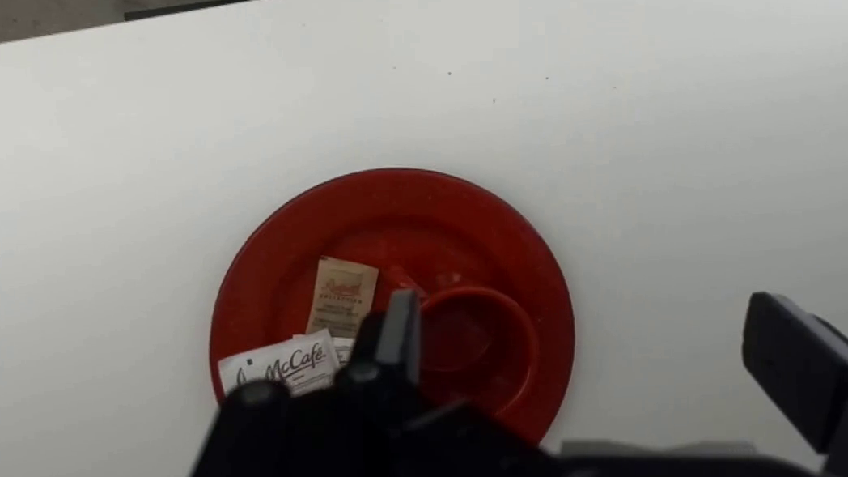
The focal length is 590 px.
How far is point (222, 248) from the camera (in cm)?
42.0
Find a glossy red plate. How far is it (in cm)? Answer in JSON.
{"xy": [414, 221], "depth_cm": 42.2}
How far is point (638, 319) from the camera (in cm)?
47.3
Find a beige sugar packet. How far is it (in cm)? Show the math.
Location: (346, 279)
Opposite edges: (335, 338), (349, 262)
Apparent size = √((349 - 335)² + (338 - 262)²) = 77 px
Physical size ≈ 5.8 cm
Depth = focal length × physical size / apparent size = 590 × 5.8 / 77 = 44.4 cm
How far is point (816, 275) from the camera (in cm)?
49.0
